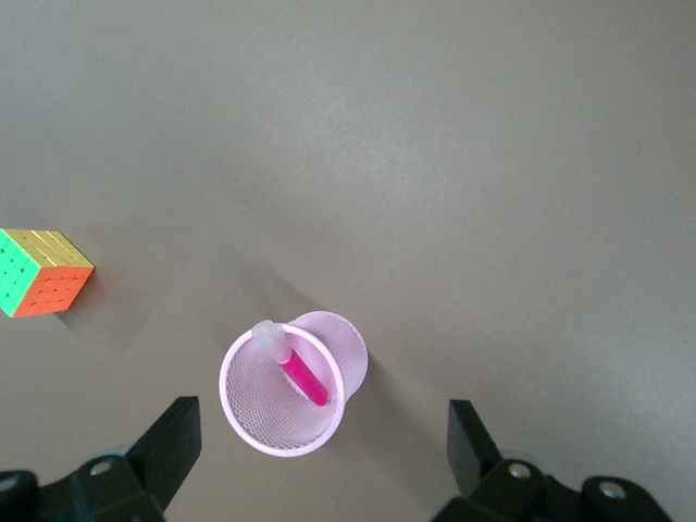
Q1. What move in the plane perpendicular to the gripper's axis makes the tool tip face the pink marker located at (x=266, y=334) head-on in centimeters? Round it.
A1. 4 centimetres to the left and 1 centimetre up

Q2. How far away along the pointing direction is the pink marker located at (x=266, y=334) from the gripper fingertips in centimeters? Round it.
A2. 10 centimetres

